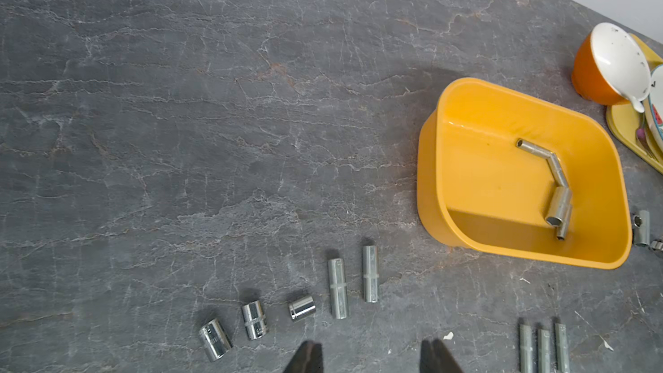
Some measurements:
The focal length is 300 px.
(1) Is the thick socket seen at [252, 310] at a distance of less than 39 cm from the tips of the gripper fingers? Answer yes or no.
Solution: yes
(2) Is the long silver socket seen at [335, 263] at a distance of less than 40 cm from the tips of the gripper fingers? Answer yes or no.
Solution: yes
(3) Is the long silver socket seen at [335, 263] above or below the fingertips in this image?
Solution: above
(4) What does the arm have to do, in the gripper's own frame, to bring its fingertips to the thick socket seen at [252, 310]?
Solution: left 9.3 cm, then down 10.4 cm, then forward 10.6 cm
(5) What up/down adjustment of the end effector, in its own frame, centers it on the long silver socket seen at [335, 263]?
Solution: down 9.6 cm
